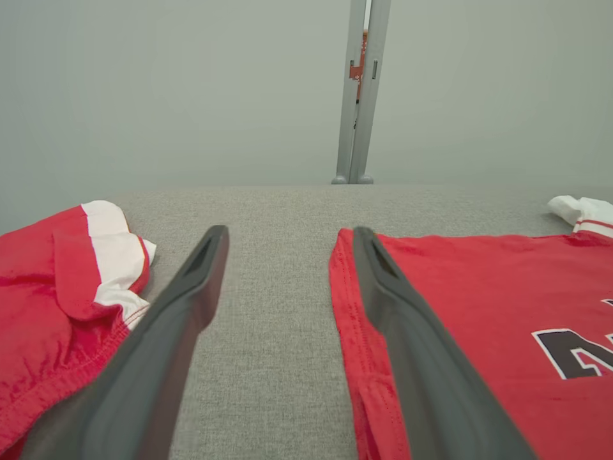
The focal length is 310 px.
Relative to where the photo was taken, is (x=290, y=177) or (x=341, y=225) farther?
(x=290, y=177)

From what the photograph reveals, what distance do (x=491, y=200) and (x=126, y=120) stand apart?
703 mm

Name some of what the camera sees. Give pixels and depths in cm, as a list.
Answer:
- jersey (510,294): 26.8 cm

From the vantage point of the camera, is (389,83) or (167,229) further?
(389,83)

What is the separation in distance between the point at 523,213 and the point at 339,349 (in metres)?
0.310

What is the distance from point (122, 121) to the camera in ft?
2.113

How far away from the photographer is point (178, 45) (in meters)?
0.583

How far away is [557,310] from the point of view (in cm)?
25.5

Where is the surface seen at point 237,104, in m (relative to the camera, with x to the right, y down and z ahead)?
(-0.150, -0.273, 0.661)

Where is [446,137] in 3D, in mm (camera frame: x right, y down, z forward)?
(333, -222, 767)

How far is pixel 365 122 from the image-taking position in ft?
2.379

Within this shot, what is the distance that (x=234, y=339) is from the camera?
0.225 m

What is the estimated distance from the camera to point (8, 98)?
22.77 inches

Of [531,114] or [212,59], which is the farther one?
[531,114]

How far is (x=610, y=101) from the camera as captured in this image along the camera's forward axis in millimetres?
763

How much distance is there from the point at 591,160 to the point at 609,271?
76.6 cm

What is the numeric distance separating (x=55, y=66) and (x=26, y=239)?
0.505 meters

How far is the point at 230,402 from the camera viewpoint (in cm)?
19.0
